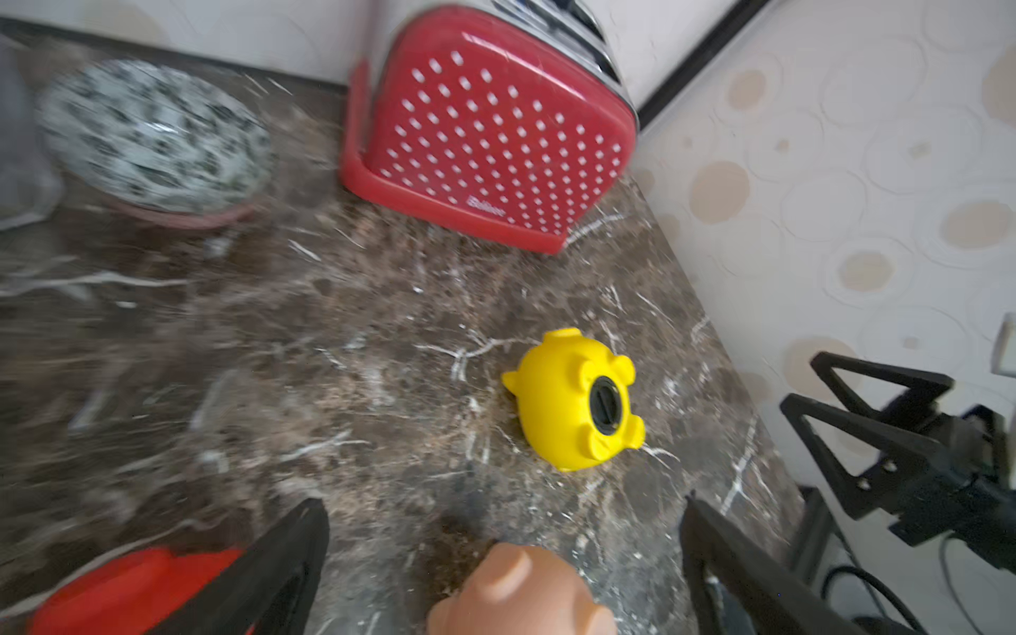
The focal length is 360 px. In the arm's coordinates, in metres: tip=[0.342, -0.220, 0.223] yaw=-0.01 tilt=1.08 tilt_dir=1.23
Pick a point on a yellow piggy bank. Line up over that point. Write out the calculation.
Yellow piggy bank: pixel (569, 382)
Where the gripper would land: (351, 529)
Offset right in the image ≈ 0.129 m
Offset up in the image ≈ 0.095 m
Image right, in the arm's axes = (cos(yaw), sin(yaw)) = (cos(-0.01), sin(-0.01)) = (1.000, -0.010)
Image up, in the arm's axes = (-sin(yaw), cos(yaw)) = (0.010, 1.000)
Move = offset right × image right + offset up × image up = 0.129 × (1.000, -0.010) + 0.095 × (0.010, 1.000) = (0.130, 0.094) m
Goal = tip + move = (0.342, -0.220) + (0.130, 0.094) = (0.472, -0.126) m
Distance to move = √(0.130² + 0.094²) = 0.160 m
Lined up to begin with (within 0.02 m)? 0.160 ≥ 0.02, so no
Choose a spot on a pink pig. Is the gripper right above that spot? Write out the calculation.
Pink pig: pixel (524, 593)
Where the gripper would land: (351, 529)
Offset right in the image ≈ 0.090 m
Offset up in the image ≈ -0.032 m
Image right, in the arm's axes = (cos(yaw), sin(yaw)) = (cos(-0.01), sin(-0.01)) = (1.000, -0.010)
Image up, in the arm's axes = (-sin(yaw), cos(yaw)) = (0.010, 1.000)
Move = offset right × image right + offset up × image up = 0.090 × (1.000, -0.010) + (-0.032) × (0.010, 1.000) = (0.090, -0.033) m
Goal = tip + move = (0.342, -0.220) + (0.090, -0.033) = (0.432, -0.253) m
Distance to move = √(0.090² + (-0.033)²) = 0.096 m
Lined up (within 0.02 m)? 0.096 ≥ 0.02, so no
